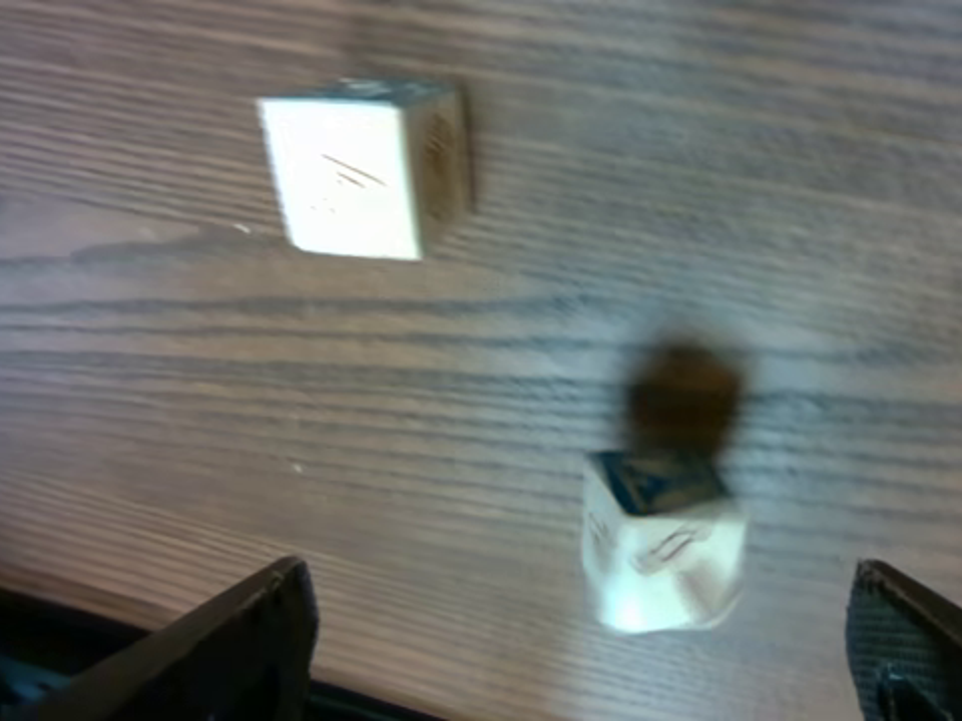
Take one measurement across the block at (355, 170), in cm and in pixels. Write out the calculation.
Physical size ≈ 4.0 cm
Endpoints: (271, 170), (467, 170)
Size in the image = 467 - 271 = 196 px
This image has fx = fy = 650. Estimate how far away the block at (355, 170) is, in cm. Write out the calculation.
Depth = focal length × physical size / size in the image = 650 × 4.0 / 196 = 13.3 cm
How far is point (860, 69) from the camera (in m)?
0.12
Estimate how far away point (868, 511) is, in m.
0.17
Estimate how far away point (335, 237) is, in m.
0.13
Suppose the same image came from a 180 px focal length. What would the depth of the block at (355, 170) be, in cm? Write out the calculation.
Depth = focal length × physical size / size in the image = 180 × 4.0 / 196 = 3.7 cm
